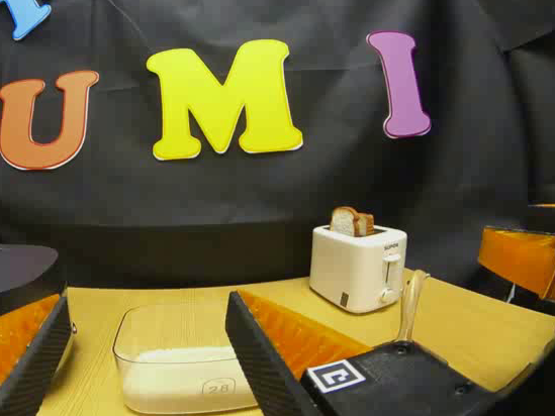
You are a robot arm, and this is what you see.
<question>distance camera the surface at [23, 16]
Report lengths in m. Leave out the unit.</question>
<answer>0.547</answer>
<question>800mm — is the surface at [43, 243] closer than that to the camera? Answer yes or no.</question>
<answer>yes</answer>
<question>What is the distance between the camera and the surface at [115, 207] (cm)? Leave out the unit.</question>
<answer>61.7</answer>
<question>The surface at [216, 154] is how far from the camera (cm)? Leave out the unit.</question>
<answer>64.7</answer>
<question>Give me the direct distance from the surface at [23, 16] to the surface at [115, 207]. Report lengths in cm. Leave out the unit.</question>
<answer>73.4</answer>
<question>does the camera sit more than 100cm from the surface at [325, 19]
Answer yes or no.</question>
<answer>no</answer>
